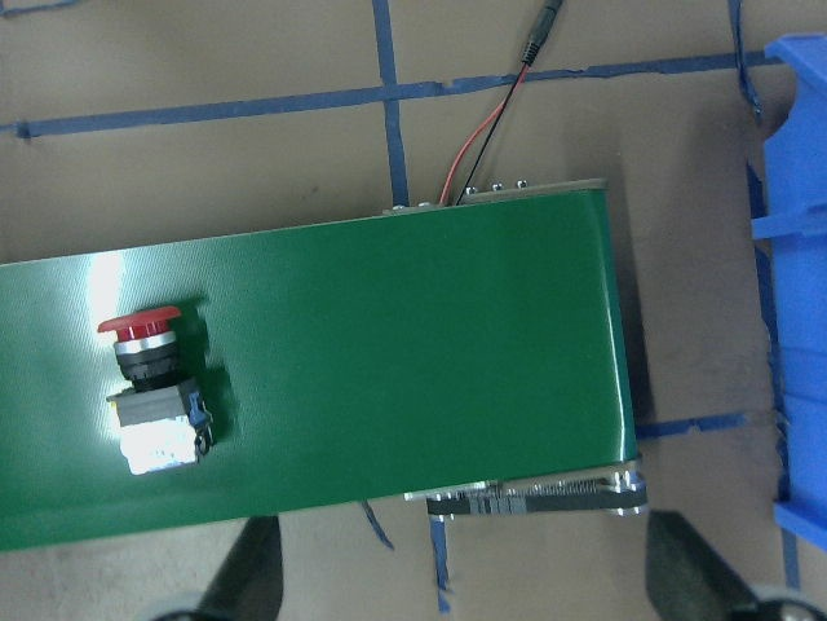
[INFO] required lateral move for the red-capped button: Left.
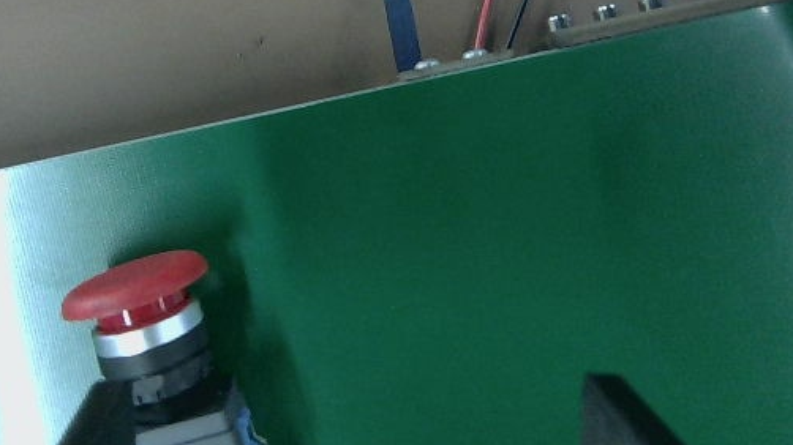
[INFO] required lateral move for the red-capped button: Left.
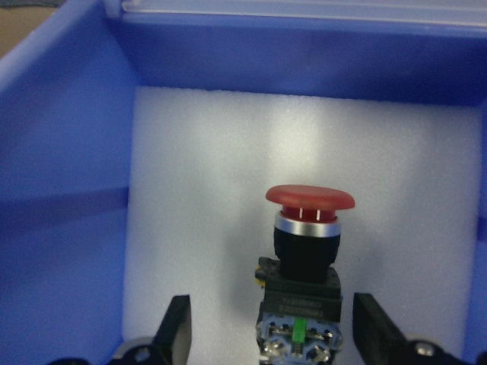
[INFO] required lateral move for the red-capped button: Right.
